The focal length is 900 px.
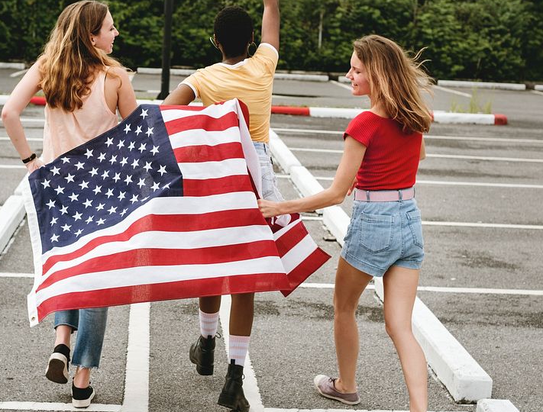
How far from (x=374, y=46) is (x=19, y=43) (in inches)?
908

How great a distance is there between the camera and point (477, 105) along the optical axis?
19.3 metres

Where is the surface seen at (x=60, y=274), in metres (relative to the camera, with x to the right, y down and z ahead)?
(-1.00, 0.32, 4.23)

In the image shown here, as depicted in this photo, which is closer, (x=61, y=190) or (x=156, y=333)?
(x=61, y=190)

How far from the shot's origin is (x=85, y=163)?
175 inches

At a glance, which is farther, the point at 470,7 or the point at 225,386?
the point at 470,7

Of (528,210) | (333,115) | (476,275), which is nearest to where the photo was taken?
(476,275)

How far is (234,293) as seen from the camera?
4.20 meters

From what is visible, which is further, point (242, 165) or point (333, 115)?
point (333, 115)

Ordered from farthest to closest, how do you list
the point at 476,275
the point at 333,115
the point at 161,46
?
the point at 161,46 → the point at 333,115 → the point at 476,275

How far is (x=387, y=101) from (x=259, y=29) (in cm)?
2402

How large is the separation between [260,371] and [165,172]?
4.86 ft

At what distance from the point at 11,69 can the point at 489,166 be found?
16058mm

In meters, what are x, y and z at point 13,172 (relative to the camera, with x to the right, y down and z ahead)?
(-3.06, -0.39, 10.54)

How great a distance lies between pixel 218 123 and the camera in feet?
14.2

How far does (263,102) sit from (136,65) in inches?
856

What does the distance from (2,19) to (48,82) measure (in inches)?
888

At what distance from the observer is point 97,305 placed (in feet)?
13.5

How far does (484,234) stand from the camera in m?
8.82

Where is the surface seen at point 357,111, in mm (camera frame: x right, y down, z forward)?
(1678, -1870, 17799)

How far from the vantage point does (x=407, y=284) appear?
4356 millimetres

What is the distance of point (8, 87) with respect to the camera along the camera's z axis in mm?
19813

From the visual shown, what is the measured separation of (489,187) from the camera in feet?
36.8
